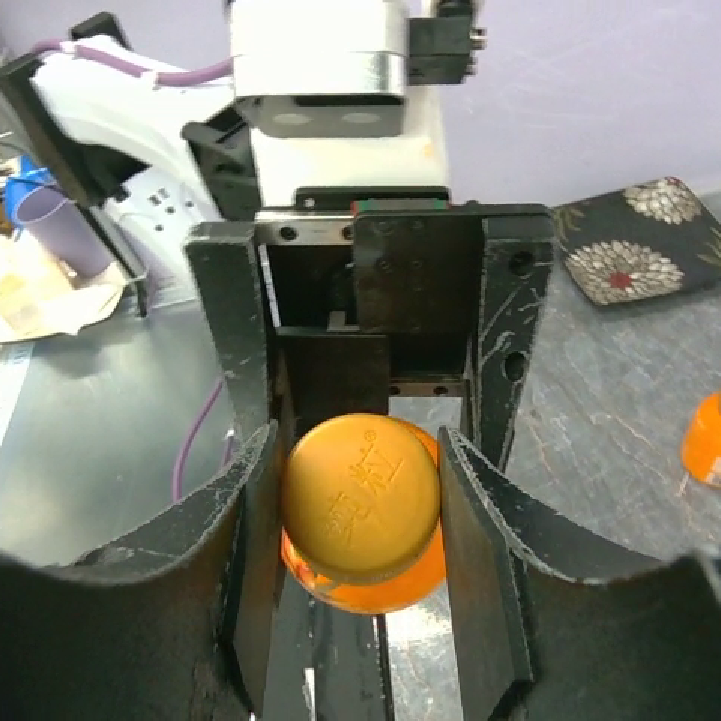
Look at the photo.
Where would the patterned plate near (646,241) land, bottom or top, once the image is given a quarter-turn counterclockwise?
top
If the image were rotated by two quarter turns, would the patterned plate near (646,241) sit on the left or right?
left
